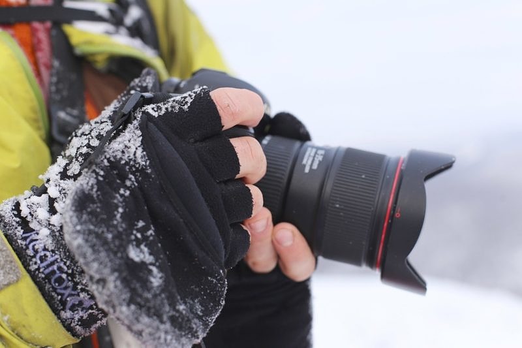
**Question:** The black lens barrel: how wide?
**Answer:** 8.2 centimeters.

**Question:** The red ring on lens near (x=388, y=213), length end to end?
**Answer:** 8.1 centimeters.

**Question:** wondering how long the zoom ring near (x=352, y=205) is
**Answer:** 8.1 centimeters.

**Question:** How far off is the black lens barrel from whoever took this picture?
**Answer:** 55.3 centimeters.

